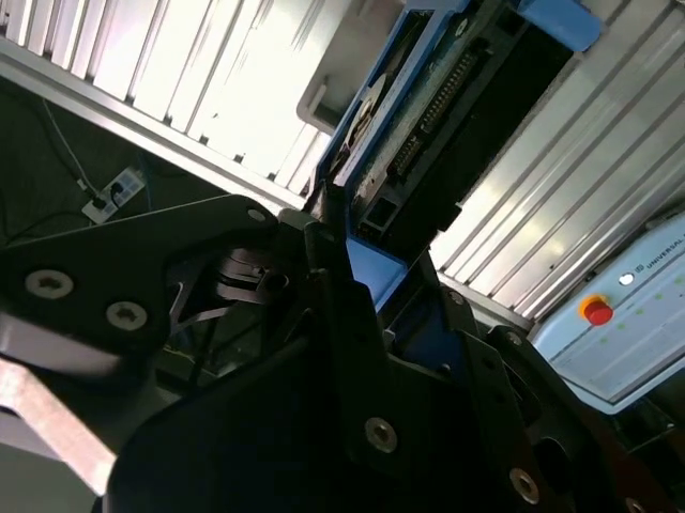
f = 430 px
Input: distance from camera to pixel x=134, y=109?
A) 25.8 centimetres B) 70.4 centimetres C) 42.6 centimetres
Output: C) 42.6 centimetres
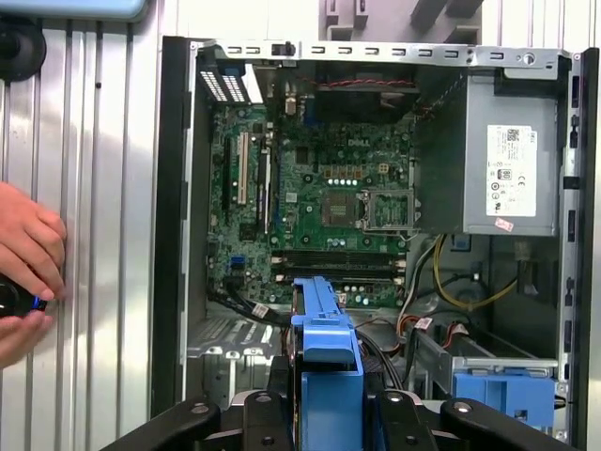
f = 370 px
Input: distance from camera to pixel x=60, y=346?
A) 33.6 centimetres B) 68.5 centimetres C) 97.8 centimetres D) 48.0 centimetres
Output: D) 48.0 centimetres
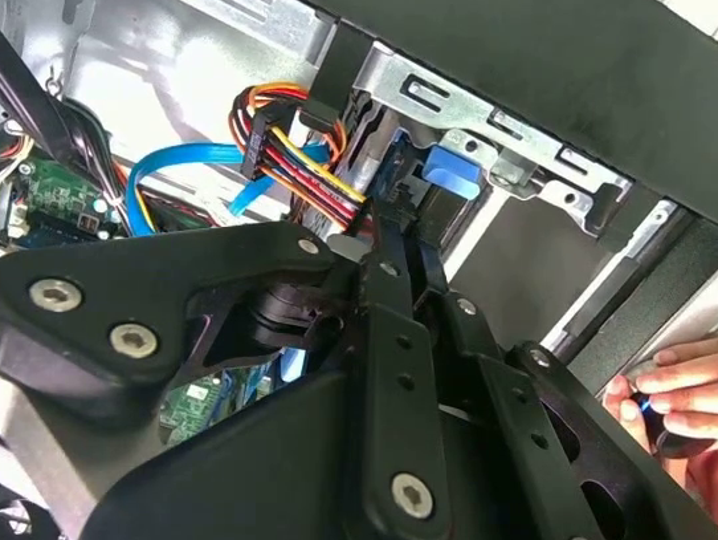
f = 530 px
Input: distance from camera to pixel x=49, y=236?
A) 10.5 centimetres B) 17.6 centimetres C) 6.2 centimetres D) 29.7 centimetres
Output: D) 29.7 centimetres
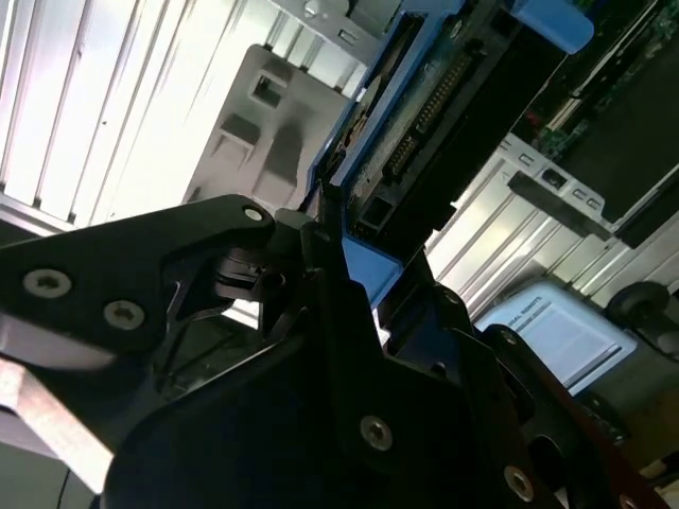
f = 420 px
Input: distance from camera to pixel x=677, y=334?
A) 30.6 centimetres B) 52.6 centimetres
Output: B) 52.6 centimetres
